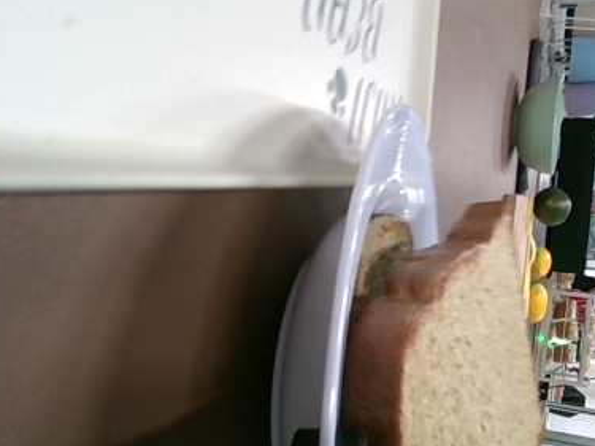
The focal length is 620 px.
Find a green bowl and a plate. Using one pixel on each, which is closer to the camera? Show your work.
Green bowl: pixel (540, 111), depth ≈ 83.7 cm
Plate: pixel (395, 184), depth ≈ 23.2 cm
Compare the depths: 23.2 < 83.7
Answer: plate
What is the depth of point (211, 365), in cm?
18.1
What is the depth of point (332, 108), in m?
0.25
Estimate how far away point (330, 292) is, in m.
0.18
